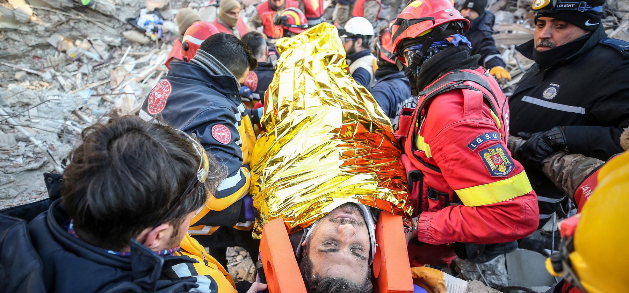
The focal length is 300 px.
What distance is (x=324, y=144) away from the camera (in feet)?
7.82

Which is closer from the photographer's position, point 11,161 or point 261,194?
point 261,194

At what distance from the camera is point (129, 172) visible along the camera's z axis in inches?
41.0

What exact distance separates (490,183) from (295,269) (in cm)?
121

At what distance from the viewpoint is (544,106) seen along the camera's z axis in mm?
2531

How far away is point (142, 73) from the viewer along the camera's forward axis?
276 inches

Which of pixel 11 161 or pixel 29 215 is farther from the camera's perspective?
pixel 11 161

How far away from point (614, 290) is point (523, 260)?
2.81 meters

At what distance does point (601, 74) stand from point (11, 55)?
9.95 m

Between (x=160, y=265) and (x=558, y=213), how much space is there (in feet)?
12.7

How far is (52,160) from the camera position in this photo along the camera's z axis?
433 cm

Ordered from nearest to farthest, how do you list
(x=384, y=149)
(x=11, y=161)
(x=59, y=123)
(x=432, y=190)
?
(x=432, y=190) < (x=384, y=149) < (x=11, y=161) < (x=59, y=123)

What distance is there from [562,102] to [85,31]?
9.74 meters

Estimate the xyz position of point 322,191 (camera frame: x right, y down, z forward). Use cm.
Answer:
(6, 32, 216)

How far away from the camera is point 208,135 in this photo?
2.16 metres

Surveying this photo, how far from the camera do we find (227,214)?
2299 mm

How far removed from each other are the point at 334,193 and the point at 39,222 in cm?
154

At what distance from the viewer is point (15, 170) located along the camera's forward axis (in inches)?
164

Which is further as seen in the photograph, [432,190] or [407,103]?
[407,103]

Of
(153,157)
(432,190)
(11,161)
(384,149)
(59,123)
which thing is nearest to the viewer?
(153,157)

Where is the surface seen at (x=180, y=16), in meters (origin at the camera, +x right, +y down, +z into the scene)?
(-2.52, -2.45, 5.75)

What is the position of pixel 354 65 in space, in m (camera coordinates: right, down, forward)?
(0.54, -1.09, 4.10)

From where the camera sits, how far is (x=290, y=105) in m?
2.64
